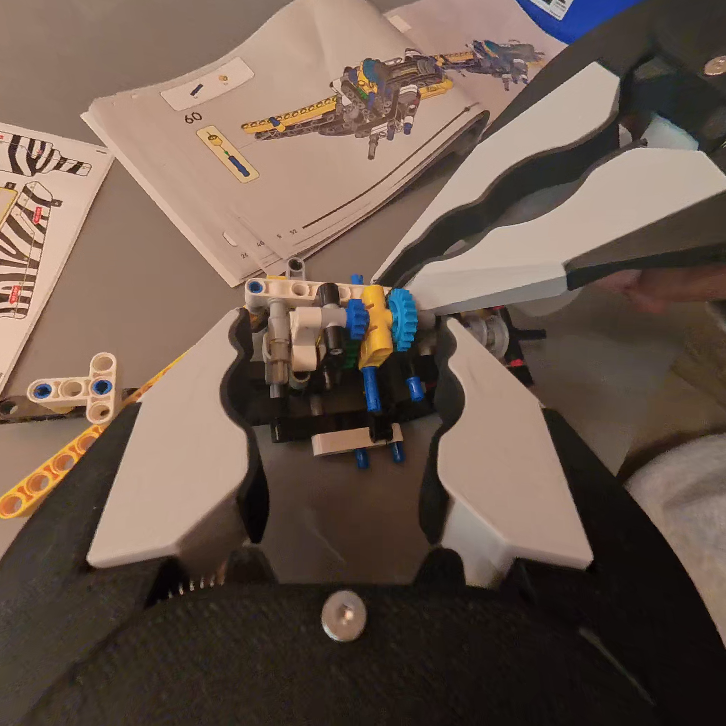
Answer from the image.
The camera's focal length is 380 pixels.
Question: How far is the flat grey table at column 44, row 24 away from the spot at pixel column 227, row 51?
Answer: Approximately 0.098 metres.

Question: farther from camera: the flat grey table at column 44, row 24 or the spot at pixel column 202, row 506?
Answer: The flat grey table at column 44, row 24.

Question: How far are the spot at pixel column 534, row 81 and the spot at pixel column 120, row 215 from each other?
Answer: Approximately 0.182 metres.

